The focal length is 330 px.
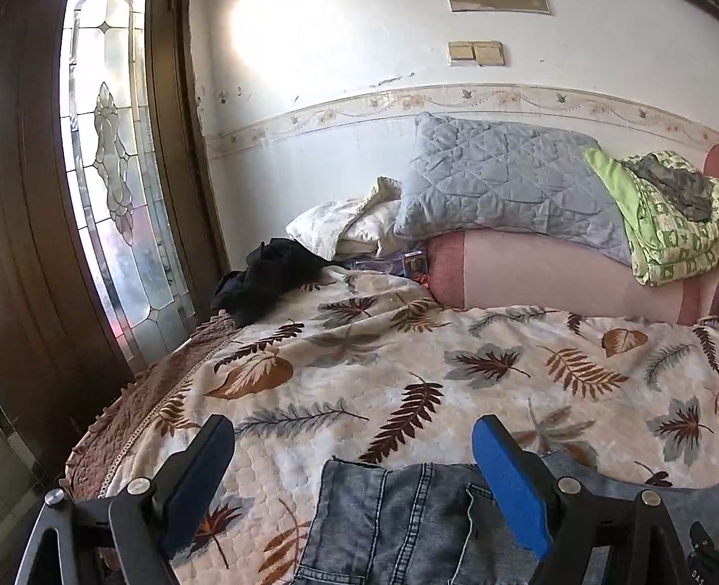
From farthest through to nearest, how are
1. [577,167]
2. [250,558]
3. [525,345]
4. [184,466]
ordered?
1. [577,167]
2. [525,345]
3. [250,558]
4. [184,466]

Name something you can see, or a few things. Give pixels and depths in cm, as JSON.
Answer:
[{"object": "dark garment", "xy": [268, 283], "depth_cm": 79.9}]

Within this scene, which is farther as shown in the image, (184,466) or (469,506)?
(469,506)

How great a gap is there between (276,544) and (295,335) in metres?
0.456

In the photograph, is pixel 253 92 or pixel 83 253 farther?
pixel 253 92

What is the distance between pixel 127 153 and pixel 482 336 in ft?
3.841

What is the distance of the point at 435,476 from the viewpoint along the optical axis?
28.3 cm

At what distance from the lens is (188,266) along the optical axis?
110.9cm

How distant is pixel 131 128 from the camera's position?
0.808 meters

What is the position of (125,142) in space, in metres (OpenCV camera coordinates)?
(-0.762, -0.529, 0.798)

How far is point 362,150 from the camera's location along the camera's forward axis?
100.7cm

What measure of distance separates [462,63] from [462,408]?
3.143ft

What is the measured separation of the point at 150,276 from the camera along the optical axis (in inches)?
37.55

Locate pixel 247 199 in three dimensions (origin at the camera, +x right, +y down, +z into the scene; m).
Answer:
(-0.447, -0.385, 1.235)

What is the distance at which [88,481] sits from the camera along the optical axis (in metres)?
0.313

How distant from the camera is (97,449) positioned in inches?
14.40

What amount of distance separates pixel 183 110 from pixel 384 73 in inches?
29.94

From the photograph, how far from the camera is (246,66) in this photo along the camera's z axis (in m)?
1.012
